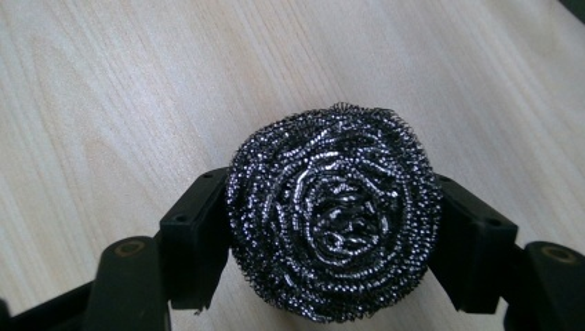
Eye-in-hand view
**Please compute the straight-line distance between the spot at pixel <421, 90> and the steel scourer at <334, 213>. [millimeters]**
71 mm

**Length of the straight line joining the spot at pixel <244, 90> and the spot at pixel <124, 83>? [millimeters]**
45 mm

**Say how far the spot at pixel <233, 106> is from the spot at pixel <473, 77>. [millimeters]**
88 mm

**What's the depth to the spot at pixel <421, 90>? [millimeters]**
108 mm

**What's the camera's distance to the steel scourer at <334, 213>? [millimeters]**
61 mm

